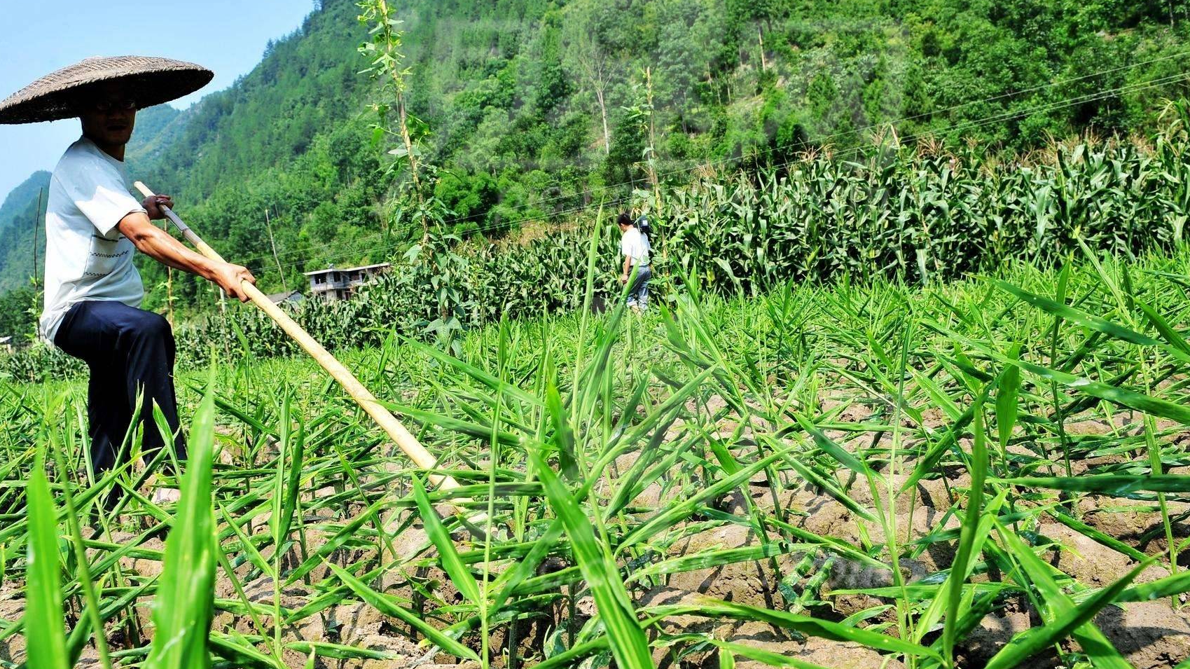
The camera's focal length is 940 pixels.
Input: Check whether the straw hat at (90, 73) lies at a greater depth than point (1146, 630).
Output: yes
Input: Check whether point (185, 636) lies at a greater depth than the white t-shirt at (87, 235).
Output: no
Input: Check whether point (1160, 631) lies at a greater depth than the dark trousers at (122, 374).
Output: no
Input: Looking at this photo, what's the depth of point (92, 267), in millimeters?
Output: 2646 mm
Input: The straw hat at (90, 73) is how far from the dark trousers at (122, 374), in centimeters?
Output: 83.9 cm
